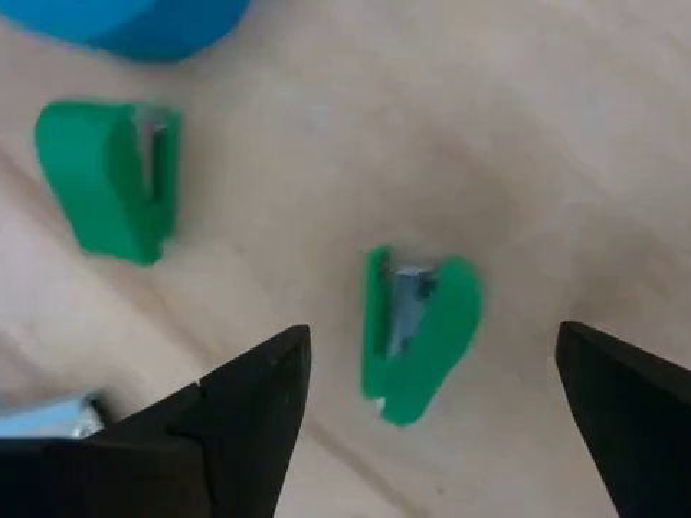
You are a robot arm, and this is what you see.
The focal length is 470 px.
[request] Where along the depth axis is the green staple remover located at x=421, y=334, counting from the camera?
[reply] ~10.7 centimeters
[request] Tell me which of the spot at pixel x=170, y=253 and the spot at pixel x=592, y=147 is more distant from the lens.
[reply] the spot at pixel x=170, y=253
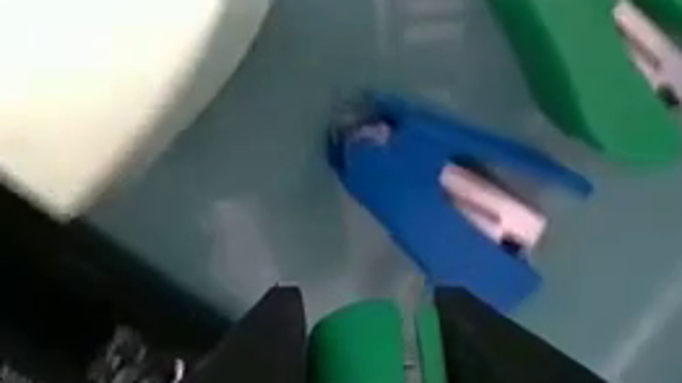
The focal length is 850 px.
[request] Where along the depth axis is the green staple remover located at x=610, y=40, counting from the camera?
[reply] ~12.7 centimeters
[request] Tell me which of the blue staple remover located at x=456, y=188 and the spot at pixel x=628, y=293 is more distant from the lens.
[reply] the spot at pixel x=628, y=293
